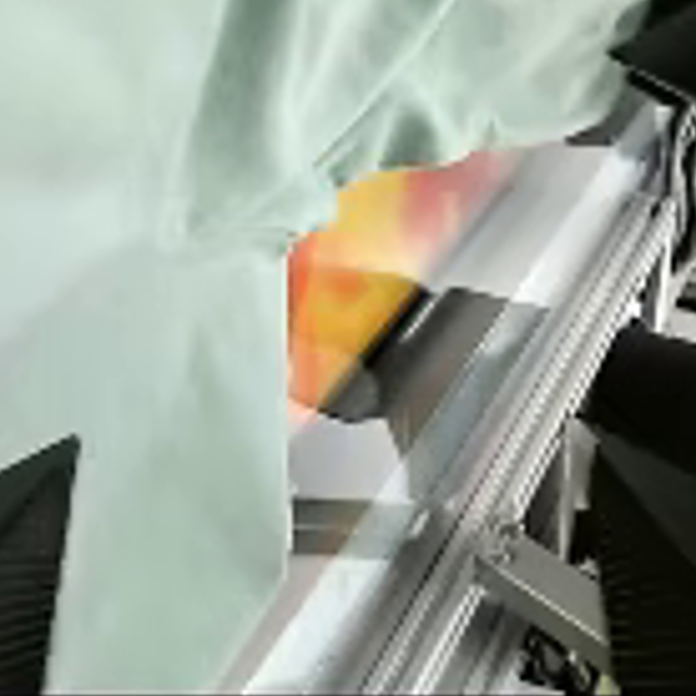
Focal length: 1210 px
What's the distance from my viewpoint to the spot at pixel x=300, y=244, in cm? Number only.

38.3

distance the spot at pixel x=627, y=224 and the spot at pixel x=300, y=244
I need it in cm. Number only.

43.6

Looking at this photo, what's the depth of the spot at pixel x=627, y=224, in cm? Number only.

77.1

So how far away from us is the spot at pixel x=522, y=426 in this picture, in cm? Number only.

61.0

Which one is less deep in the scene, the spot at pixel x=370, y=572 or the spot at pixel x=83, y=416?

spot at pixel x=83, y=416

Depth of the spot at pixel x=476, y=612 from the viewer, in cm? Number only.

56.6

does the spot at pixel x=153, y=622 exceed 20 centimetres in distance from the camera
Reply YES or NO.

YES

